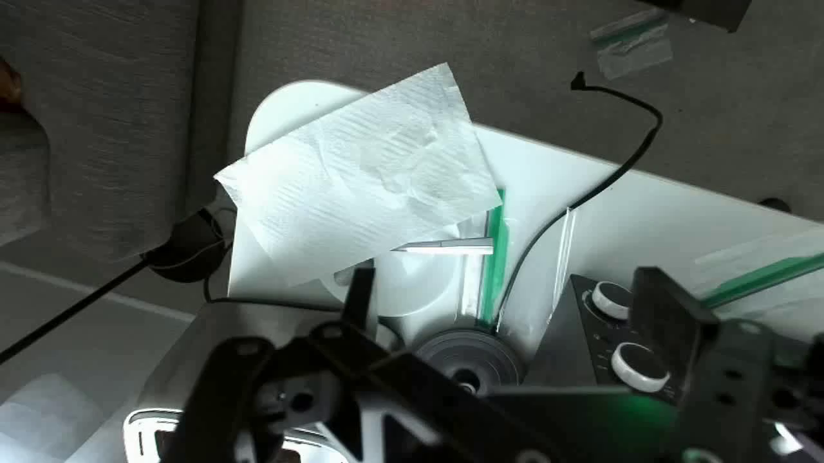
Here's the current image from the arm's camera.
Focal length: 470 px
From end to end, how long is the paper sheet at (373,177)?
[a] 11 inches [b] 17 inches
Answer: a
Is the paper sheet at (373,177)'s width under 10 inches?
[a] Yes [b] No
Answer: a
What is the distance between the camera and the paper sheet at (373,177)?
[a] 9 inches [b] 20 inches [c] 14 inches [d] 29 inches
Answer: b
